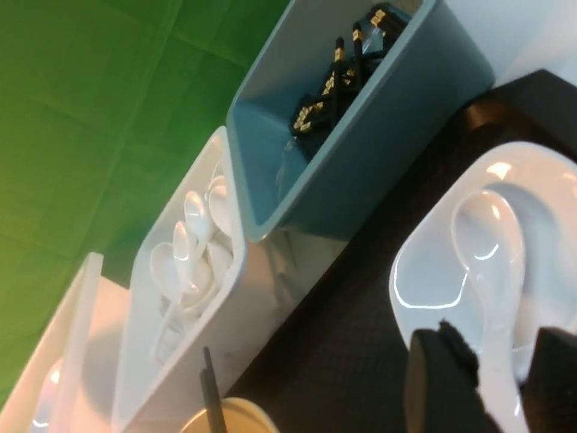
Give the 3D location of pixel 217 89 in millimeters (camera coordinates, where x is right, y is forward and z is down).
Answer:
(-86, 665, -154)

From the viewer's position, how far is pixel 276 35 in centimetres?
61.5

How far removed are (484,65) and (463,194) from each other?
13.1 centimetres

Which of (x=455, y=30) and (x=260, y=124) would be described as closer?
(x=455, y=30)

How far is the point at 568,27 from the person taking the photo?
359 mm

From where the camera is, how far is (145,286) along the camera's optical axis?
0.66 m

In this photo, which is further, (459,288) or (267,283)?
(267,283)

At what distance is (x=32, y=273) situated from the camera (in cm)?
75.0

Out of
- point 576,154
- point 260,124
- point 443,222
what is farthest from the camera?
point 260,124

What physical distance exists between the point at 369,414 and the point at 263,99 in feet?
1.32

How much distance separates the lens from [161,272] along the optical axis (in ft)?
1.92

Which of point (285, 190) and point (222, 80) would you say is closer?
point (285, 190)

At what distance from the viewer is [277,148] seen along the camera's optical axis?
0.57 m

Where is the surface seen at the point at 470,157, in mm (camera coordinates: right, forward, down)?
(125, 378, -40)

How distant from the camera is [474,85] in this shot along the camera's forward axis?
0.40m

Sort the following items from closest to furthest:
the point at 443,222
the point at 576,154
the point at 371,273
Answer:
the point at 576,154
the point at 443,222
the point at 371,273

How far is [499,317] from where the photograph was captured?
26.7 centimetres

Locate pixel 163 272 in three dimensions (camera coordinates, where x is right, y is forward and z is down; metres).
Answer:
(-0.135, 0.584, 0.061)

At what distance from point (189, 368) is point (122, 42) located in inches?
14.55

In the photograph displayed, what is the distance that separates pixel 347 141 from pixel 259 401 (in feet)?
0.81

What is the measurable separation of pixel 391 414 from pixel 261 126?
36.1 cm

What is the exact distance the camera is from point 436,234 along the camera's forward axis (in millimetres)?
330

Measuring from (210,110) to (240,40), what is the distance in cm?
9.1
